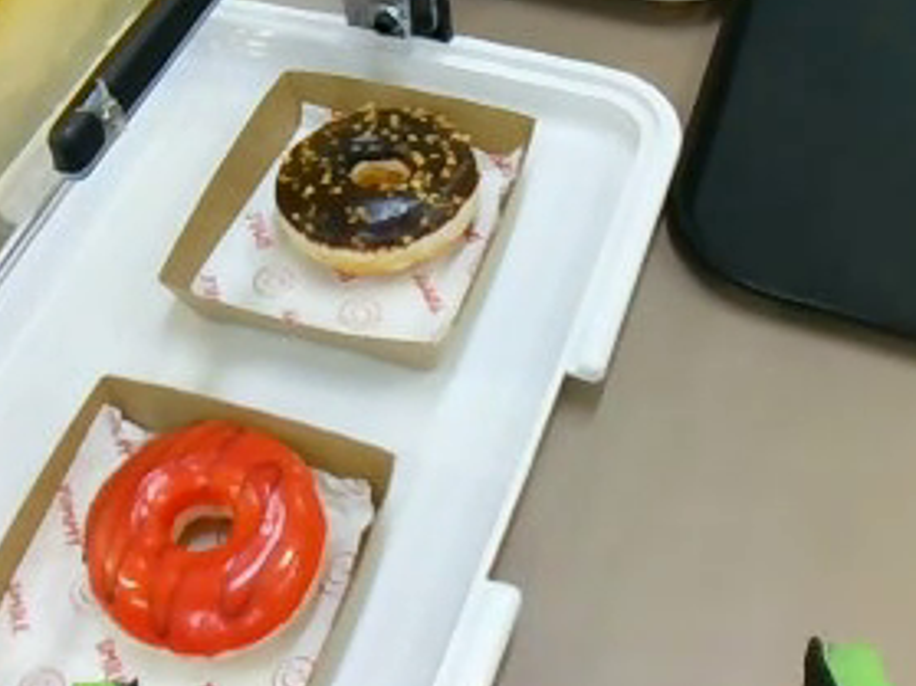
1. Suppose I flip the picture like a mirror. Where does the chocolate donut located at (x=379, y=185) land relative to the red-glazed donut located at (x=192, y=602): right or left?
left
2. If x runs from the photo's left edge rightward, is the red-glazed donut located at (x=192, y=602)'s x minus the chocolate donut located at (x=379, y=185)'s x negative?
yes
